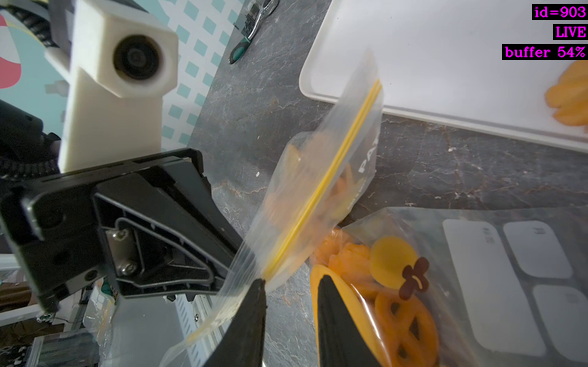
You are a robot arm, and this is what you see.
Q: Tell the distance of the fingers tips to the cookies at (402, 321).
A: Looks like 3.2 inches.
